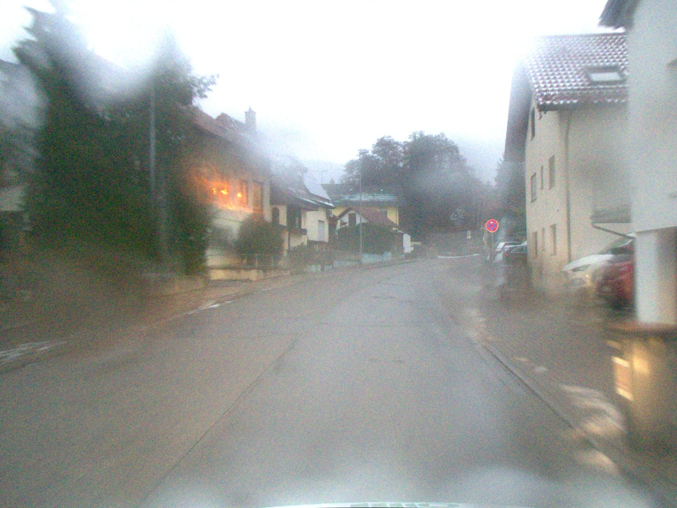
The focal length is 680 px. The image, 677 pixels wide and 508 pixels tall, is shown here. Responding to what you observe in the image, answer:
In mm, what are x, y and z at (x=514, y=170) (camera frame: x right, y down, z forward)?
(8703, -3919, 33357)

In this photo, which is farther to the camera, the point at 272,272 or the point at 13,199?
the point at 272,272

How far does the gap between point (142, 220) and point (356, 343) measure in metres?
11.2

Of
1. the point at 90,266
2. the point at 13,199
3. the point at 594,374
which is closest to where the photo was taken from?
the point at 594,374

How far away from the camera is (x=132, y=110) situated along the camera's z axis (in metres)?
20.6

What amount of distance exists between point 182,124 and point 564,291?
501 inches

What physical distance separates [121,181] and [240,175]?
15592mm

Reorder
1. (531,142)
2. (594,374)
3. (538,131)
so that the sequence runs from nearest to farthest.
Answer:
(594,374) < (538,131) < (531,142)

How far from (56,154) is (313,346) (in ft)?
35.7

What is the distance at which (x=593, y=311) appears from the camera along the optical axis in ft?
49.1

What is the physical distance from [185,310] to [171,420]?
10.6m

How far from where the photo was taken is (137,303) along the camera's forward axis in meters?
18.3

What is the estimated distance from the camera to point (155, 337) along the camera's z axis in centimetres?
1224

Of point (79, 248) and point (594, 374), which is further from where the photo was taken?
point (79, 248)

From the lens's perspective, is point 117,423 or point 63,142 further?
point 63,142

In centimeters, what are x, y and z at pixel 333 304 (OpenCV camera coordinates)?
(-13, 135, 1937)

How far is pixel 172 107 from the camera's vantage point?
20.7 meters

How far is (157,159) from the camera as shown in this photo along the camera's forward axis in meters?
22.0

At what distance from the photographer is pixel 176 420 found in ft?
21.4

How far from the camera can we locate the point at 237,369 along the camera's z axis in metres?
9.02

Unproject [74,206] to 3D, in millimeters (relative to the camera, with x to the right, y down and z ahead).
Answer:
(-7393, -1264, 19475)

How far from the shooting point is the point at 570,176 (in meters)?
24.5

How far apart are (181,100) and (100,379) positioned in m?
16.7
